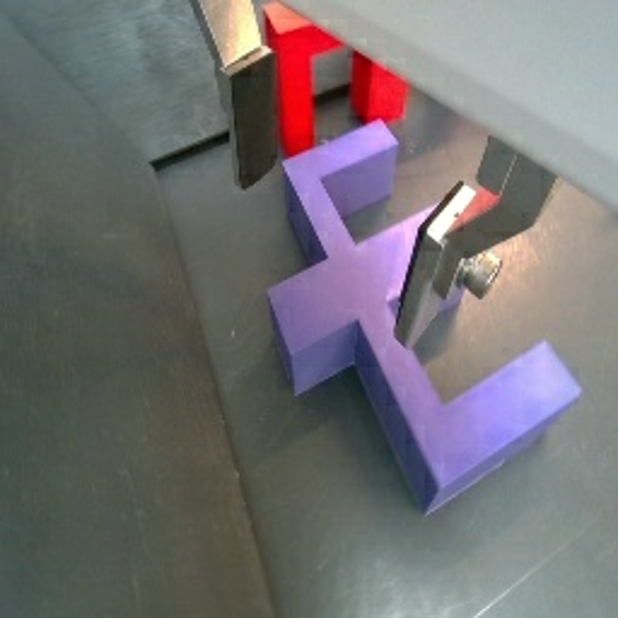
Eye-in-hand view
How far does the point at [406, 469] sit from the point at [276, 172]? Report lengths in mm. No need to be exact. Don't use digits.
one hundred seventy-one millimetres
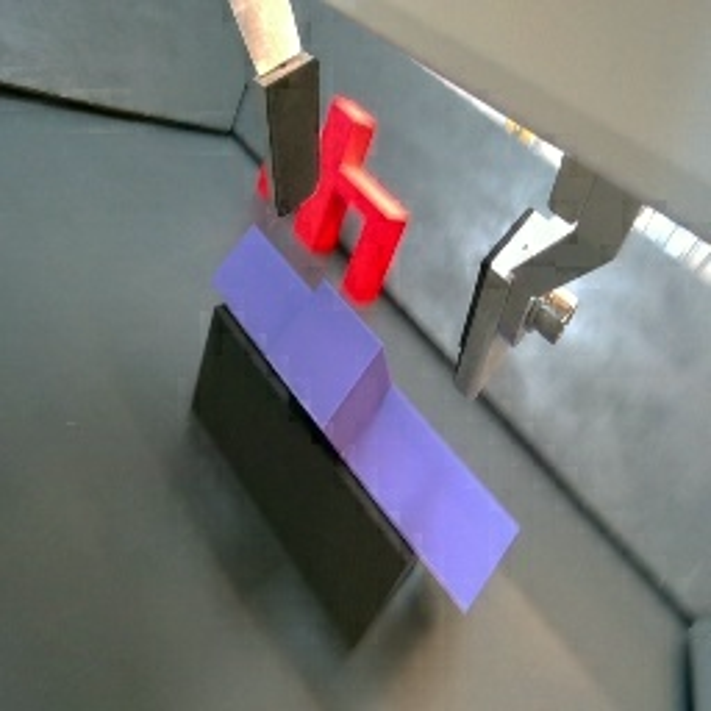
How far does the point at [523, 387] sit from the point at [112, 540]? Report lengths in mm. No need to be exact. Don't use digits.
three hundred eighteen millimetres
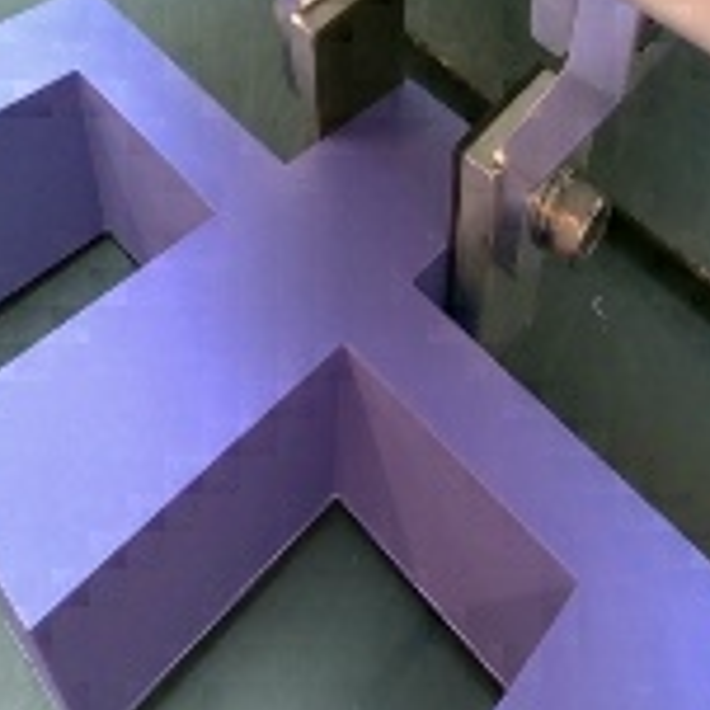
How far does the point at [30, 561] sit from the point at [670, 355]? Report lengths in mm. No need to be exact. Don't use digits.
one hundred twenty-nine millimetres
